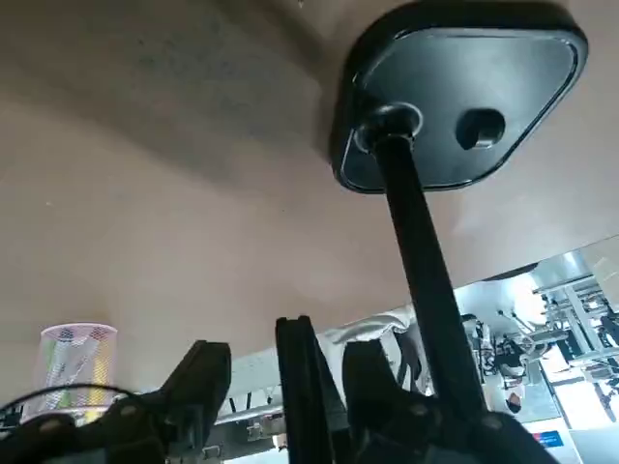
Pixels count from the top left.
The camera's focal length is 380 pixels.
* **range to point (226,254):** 35 cm
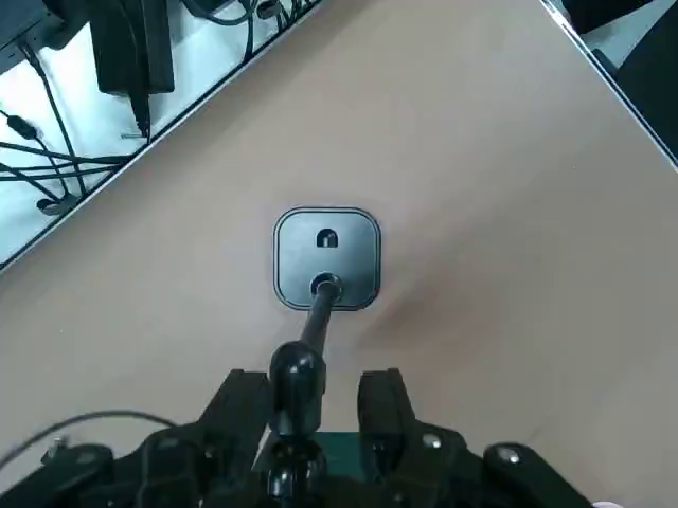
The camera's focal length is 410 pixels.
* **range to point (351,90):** 49 cm
